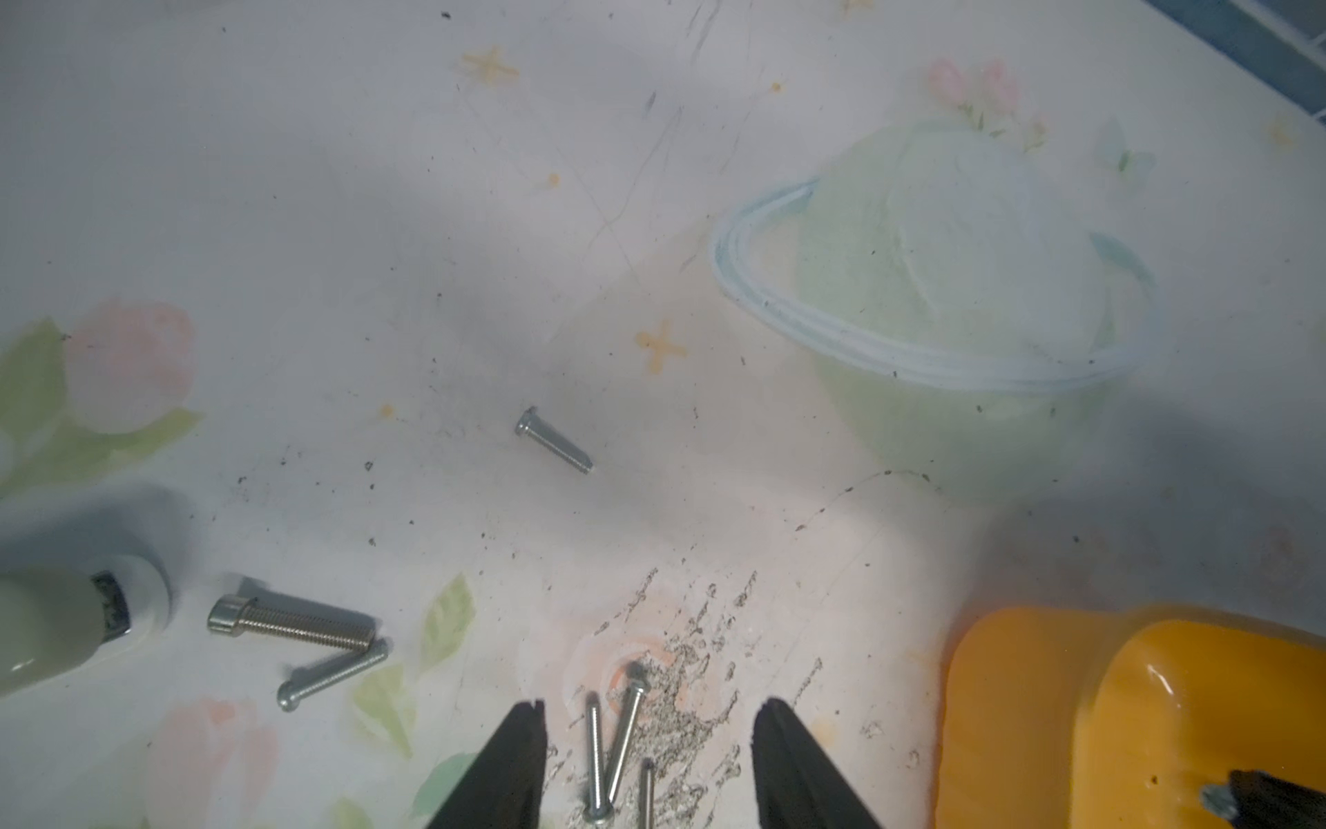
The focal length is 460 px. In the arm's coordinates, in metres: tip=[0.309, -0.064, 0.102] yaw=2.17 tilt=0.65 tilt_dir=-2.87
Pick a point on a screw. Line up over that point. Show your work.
Screw: at (532, 424)
Where the gripper would land: (592, 613)
Offset right in the picture ≈ -0.025 m
Offset up in the picture ≈ 0.069 m
Picture right, in the arm's axes = (cos(yaw), sin(yaw)) = (cos(2.17), sin(2.17)) = (-0.564, 0.826)
Picture up, in the arm's axes = (-sin(yaw), cos(yaw)) = (-0.826, -0.564)
Move = offset right × picture right + offset up × picture up = -0.025 × (-0.564, 0.826) + 0.069 × (-0.826, -0.564) = (-0.043, -0.060) m
New position = tip + move = (0.309, -0.064) + (-0.043, -0.060) = (0.266, -0.124) m
Distance to move = √((-0.043)² + (-0.060)²) = 0.074 m
Lined up to begin with (within 0.02 m)? 0.074 ≥ 0.02, so no
